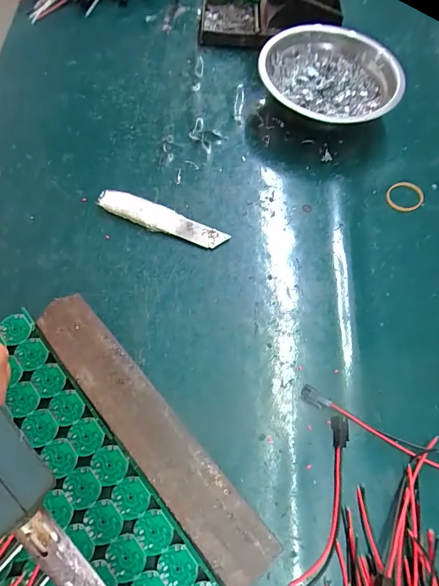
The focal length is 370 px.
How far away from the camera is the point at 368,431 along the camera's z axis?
0.239 metres

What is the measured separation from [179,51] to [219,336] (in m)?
0.308

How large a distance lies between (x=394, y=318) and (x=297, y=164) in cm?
15.8

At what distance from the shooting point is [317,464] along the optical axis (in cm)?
23.1

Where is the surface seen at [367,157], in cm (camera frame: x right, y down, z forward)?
(13.6, -12.4, 34.0)

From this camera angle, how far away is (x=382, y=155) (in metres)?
0.341

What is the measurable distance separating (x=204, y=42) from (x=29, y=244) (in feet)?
0.921

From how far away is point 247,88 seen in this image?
36.7 centimetres

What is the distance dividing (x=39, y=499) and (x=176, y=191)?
0.244 metres

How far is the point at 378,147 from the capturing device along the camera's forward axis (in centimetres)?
34.5

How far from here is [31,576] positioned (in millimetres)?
193

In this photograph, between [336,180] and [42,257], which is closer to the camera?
[42,257]

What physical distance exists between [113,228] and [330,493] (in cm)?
24.1

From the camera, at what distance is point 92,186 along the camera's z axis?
12.07 inches

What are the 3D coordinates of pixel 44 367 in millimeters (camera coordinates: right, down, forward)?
(-114, 48, 240)

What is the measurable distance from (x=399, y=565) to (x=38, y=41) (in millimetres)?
544

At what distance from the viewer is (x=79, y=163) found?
1.047 feet

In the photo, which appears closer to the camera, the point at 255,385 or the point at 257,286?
the point at 255,385

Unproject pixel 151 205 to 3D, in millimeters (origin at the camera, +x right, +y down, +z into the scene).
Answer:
(-55, -70, 298)

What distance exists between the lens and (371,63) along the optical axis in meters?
0.352

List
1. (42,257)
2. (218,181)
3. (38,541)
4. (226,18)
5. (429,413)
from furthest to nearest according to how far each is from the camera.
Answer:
(226,18)
(218,181)
(42,257)
(429,413)
(38,541)

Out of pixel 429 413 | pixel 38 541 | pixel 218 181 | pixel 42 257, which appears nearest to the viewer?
pixel 38 541
